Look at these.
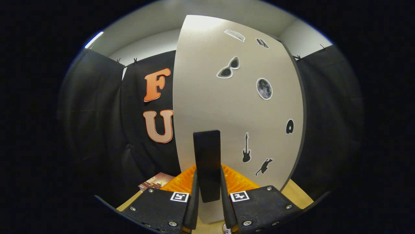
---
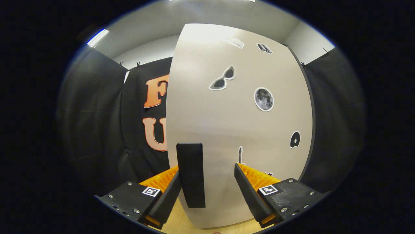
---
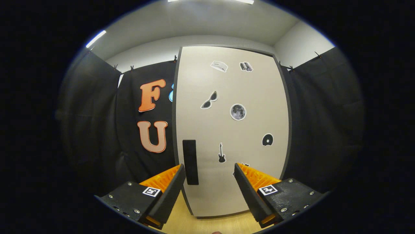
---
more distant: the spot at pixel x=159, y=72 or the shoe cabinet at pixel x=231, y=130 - the spot at pixel x=159, y=72
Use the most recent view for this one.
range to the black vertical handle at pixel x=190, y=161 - 10.9 inches
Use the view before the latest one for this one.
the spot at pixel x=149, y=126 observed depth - 29.5 inches
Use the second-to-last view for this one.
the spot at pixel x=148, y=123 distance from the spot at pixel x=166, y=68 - 23.1 inches
